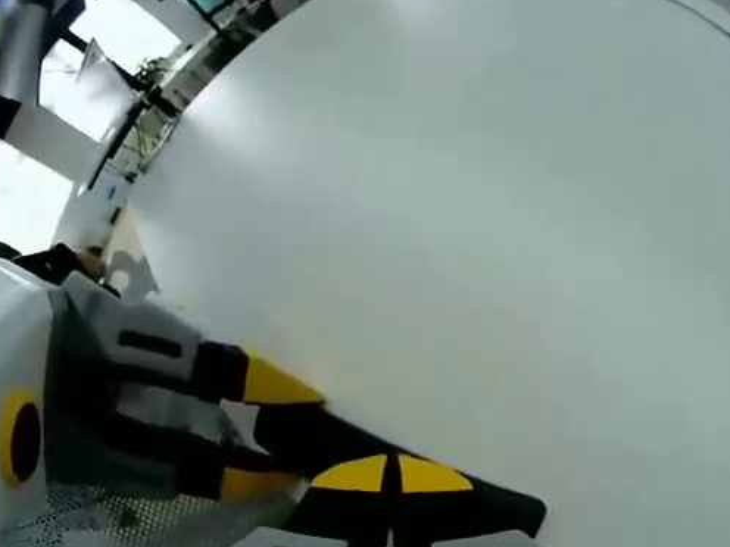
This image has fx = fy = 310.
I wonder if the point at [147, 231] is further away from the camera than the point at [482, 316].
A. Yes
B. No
A
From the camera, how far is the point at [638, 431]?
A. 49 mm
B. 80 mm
B
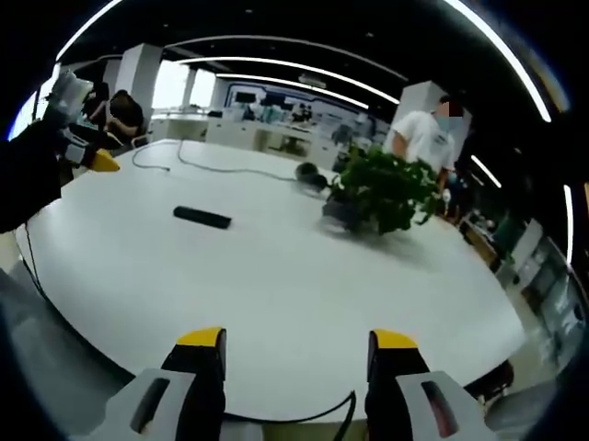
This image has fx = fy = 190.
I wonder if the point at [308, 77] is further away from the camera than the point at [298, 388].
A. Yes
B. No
A
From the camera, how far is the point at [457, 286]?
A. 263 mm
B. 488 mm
B
